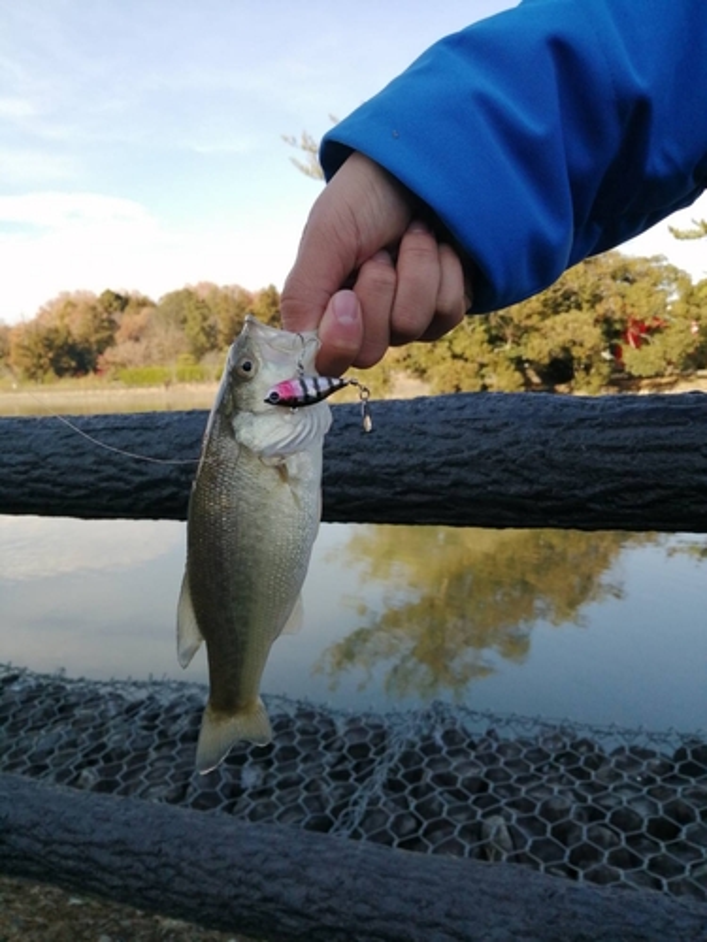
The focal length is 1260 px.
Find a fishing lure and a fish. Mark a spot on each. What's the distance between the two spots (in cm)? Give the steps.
Fishing lure: at (317, 392), depth ≈ 53.0 cm
Fish: at (249, 530), depth ≈ 57.6 cm
Gap in the image plane ≈ 6.8 cm
Depth gap = 57.6 - 53.0 = 4.6 cm
Total distance = √(gap in the image plane² + depth gap²) = √(6.8² + 4.6²) = 8.2 cm
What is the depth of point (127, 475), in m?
0.835
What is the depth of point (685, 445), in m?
0.678
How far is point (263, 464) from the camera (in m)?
0.575
